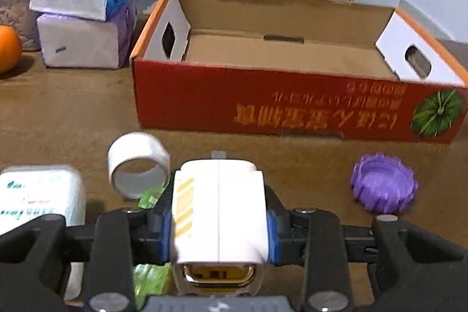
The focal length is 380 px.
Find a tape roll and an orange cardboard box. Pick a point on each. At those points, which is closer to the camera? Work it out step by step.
Tape roll: at (137, 146), depth: about 25.9 cm
Orange cardboard box: at (237, 53), depth: about 49.2 cm
Compare the depths: 25.9 < 49.2
Closer to the camera: tape roll
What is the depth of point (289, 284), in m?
0.214
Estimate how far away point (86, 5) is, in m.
0.390
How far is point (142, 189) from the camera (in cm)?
27.1
